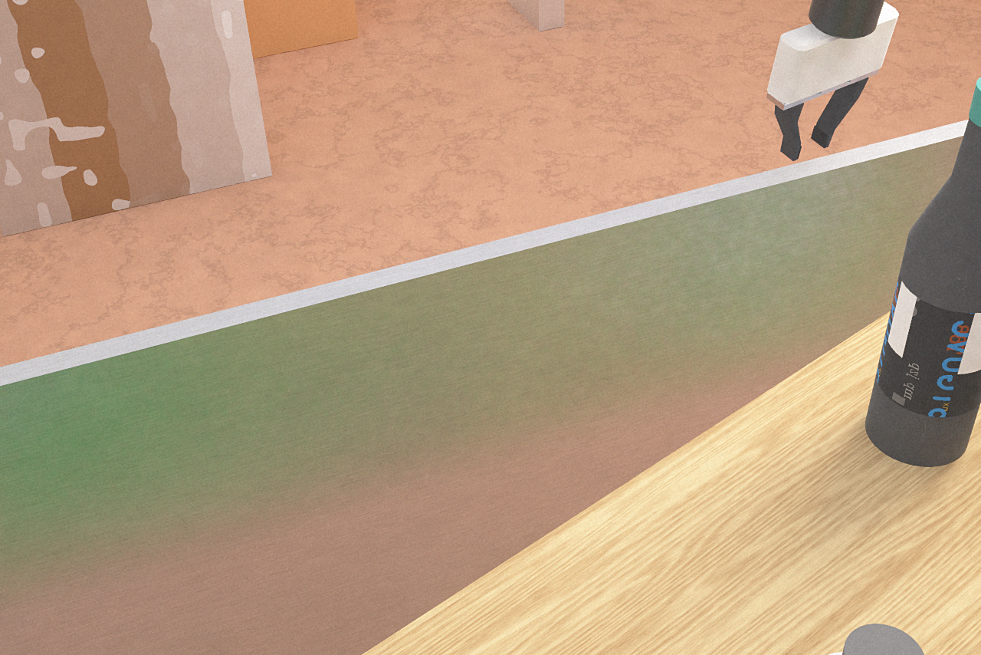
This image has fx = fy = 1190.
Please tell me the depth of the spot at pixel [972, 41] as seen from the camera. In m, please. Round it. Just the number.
3.31

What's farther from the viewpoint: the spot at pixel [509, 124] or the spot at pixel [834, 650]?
spot at pixel [509, 124]

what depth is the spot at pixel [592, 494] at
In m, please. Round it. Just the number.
1.08

